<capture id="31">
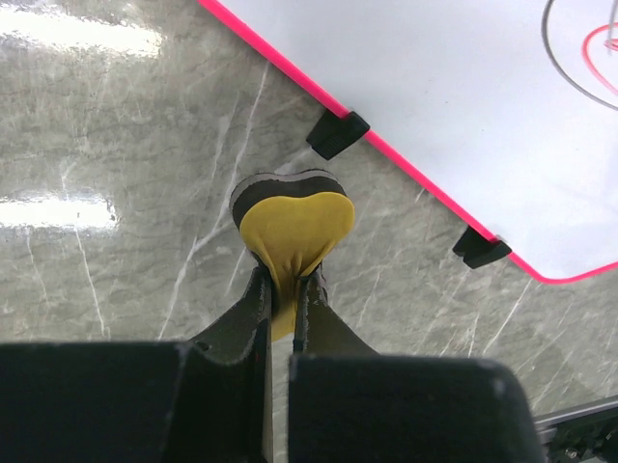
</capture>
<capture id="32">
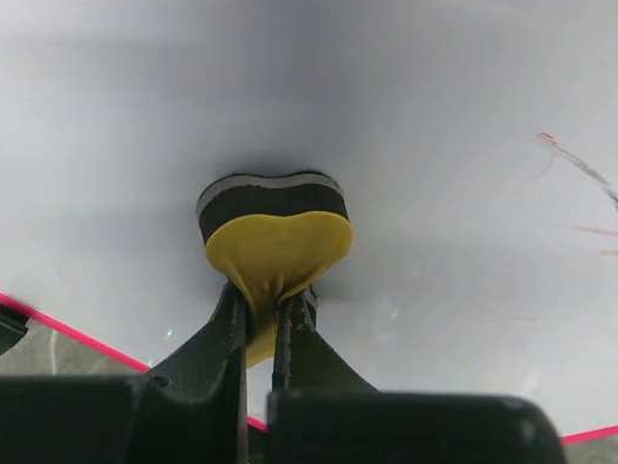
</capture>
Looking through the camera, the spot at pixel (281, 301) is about 13 centimetres away.
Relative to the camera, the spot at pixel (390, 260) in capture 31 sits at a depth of 27 centimetres.
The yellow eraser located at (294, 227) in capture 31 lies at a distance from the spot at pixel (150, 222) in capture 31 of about 12 centimetres.
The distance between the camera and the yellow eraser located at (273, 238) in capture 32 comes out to 11 centimetres.
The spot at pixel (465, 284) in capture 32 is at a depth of 15 centimetres.
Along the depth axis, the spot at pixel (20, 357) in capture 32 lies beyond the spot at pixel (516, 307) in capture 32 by 5 centimetres.
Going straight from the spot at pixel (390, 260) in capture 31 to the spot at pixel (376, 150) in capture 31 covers 8 centimetres.
